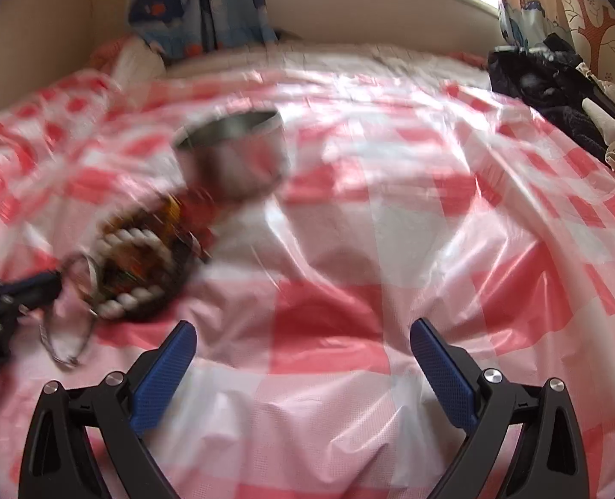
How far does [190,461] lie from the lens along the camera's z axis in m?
0.069

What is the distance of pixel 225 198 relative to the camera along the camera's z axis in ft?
0.638

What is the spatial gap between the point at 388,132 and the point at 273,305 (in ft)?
0.769

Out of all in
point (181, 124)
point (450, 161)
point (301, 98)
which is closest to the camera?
point (450, 161)

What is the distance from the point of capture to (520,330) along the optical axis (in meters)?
0.101

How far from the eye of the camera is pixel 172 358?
0.277ft

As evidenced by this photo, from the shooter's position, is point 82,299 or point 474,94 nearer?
point 82,299

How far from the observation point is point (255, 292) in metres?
0.137

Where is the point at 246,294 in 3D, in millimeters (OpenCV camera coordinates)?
(-32, 24, 137)

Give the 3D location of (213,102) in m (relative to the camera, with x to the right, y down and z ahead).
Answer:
(-0.166, -0.262, 0.394)

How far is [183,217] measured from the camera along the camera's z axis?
0.156 metres

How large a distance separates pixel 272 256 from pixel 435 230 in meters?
0.106

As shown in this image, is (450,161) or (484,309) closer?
(484,309)

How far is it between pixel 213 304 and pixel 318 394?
73mm

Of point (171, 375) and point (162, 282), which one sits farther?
point (162, 282)

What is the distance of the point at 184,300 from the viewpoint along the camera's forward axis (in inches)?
5.38

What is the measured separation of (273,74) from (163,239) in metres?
0.469

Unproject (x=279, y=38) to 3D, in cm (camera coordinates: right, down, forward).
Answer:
(-10.8, -82.8, 78.5)

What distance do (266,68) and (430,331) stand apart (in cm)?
73.1

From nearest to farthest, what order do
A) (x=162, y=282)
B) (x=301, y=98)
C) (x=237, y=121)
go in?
(x=162, y=282), (x=237, y=121), (x=301, y=98)

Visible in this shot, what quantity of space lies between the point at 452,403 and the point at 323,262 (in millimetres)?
100

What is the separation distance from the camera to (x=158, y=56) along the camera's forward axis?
577 millimetres

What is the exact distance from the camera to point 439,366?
0.081 meters
